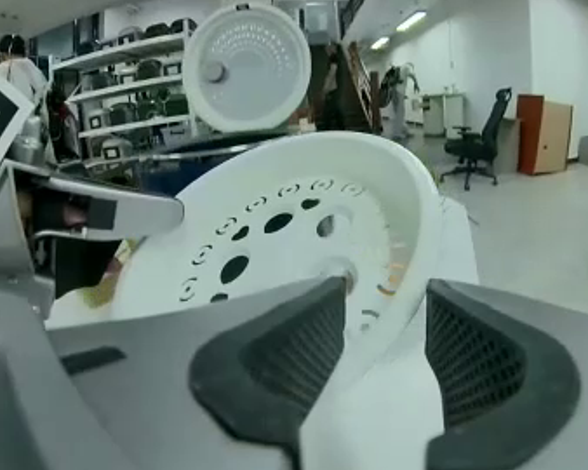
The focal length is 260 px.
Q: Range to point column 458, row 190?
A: Looks like 228.2 centimeters.
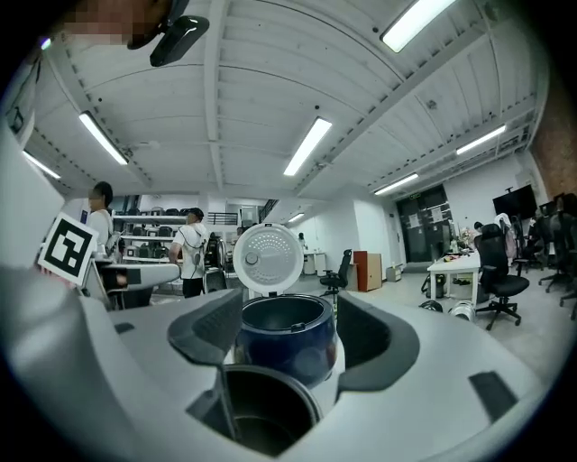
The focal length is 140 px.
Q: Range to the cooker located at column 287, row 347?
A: Looks like 20.3 centimeters.
